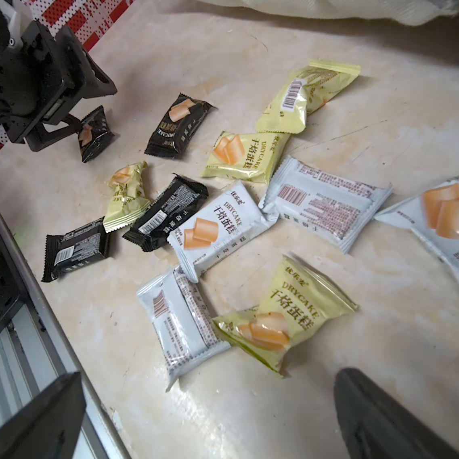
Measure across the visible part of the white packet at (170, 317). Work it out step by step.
True span ≈ 7.9 cm
Edges: (150, 281), (198, 366)
Span in the image = √((198 - 150)² + (366 - 281)²) = 98 px
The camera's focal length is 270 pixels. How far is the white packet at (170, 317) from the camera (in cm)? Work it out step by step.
Depth = focal length · true span / span in the image = 270 · 7.9 / 98 = 21.8 cm
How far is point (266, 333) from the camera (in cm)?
16.0
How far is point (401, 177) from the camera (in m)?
0.199
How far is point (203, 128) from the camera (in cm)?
31.1
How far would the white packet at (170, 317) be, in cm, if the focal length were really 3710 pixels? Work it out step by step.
Depth = focal length · true span / span in the image = 3710 · 7.9 / 98 = 299.1 cm
